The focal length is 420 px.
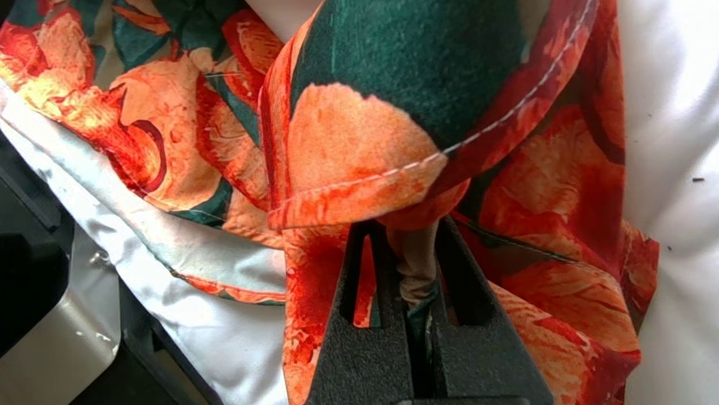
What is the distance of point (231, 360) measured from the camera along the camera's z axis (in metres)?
0.251

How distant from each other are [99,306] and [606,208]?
29.7 cm

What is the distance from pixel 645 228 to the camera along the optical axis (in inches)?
7.03

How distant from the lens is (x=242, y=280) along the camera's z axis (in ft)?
0.750

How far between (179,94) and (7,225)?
152 millimetres

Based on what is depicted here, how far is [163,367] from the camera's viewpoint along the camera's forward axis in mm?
274

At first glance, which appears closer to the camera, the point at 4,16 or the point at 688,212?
the point at 688,212

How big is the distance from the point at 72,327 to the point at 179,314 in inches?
2.56

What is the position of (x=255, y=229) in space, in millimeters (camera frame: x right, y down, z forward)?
(-55, 14, 221)

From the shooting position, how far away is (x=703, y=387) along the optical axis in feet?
0.577

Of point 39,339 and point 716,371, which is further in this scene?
point 39,339

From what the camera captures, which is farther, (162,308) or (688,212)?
(162,308)

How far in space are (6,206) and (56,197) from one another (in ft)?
0.118

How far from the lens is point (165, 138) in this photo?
0.730 ft

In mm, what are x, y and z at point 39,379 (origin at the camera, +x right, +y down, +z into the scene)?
(-200, 111, 256)

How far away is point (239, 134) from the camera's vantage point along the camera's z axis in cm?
21.6

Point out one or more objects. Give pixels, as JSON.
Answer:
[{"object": "floral shirt", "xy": [364, 140]}]

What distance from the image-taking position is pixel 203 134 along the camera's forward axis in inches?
8.56
